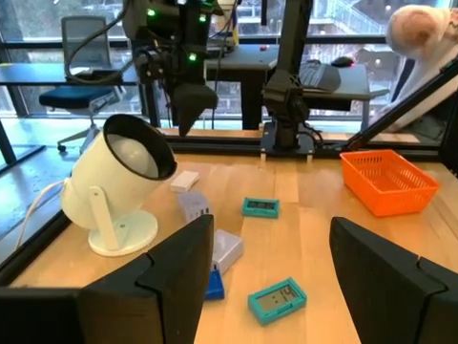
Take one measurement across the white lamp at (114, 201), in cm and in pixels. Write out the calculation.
Actual size ≈ 19.3 cm
Edge pixels: (89, 238), (160, 135)
Apparent size = √((160 - 89)² + (238 - 135)²) = 125 px
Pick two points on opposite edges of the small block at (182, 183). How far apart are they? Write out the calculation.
Actual size ≈ 6.0 cm
Edge pixels: (174, 192), (194, 172)
Apparent size = √((194 - 174)² + (192 - 172)²) = 28 px
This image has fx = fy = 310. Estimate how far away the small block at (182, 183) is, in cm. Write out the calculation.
Distance = focal length × actual size / apparent size = 310 × 6.0 / 28 = 66.4 cm
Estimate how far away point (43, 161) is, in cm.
272.1
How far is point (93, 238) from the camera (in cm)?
46.3
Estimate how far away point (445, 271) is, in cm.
6.7
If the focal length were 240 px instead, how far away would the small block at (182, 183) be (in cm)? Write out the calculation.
Distance = focal length × actual size / apparent size = 240 × 6.0 / 28 = 51.4 cm
